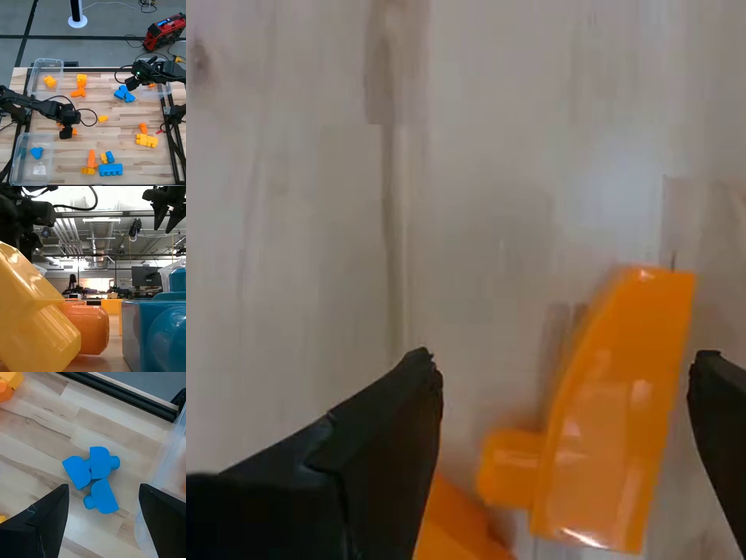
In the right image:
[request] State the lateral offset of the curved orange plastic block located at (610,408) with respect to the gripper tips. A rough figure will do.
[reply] Right: 2 centimeters.
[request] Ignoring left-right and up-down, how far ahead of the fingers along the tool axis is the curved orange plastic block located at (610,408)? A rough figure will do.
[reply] 4 centimeters.
